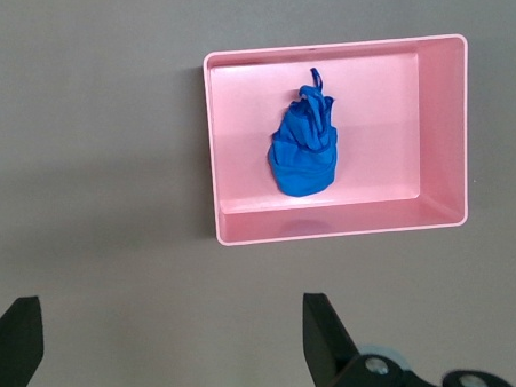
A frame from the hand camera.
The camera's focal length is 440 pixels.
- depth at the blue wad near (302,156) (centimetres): 61.6
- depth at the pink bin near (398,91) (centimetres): 63.2
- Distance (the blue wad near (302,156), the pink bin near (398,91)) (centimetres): 17.0
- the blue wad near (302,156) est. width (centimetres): 8.4
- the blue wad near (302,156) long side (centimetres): 15.5
